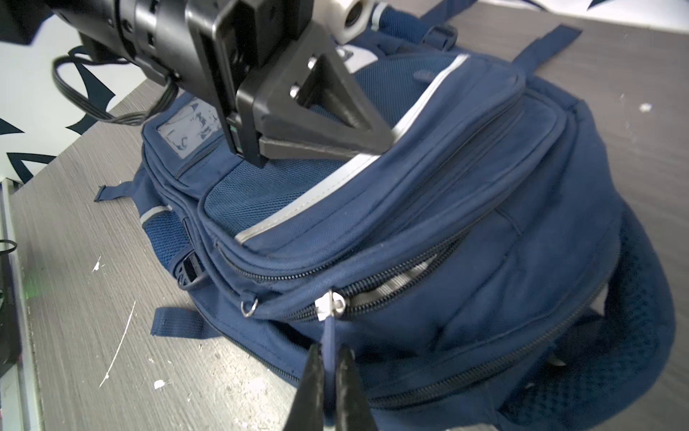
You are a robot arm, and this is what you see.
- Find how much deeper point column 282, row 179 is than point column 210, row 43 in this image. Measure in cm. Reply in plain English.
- The extra depth of point column 282, row 179 over point column 210, row 43 is 5.4cm.
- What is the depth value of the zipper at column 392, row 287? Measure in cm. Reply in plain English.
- By my estimate, the zipper at column 392, row 287 is 12.1cm from the camera.
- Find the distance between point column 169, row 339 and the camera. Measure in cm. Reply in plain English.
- Relative to the camera, point column 169, row 339 sits at a depth of 24.9cm.
